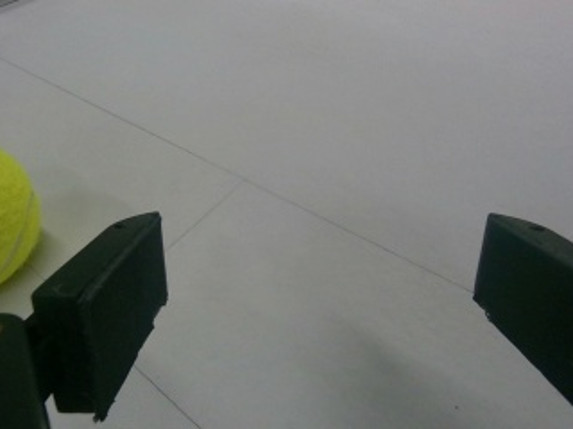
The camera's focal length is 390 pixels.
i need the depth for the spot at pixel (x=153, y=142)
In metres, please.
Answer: 0.219 metres
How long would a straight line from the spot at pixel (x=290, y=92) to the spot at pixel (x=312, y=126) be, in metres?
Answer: 0.038 metres
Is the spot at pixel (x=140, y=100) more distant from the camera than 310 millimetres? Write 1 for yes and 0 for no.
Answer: 0
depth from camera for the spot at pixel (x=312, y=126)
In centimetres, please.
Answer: 21.9 centimetres
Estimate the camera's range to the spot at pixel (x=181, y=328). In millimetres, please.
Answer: 144 millimetres
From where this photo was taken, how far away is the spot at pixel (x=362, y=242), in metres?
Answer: 0.164 metres
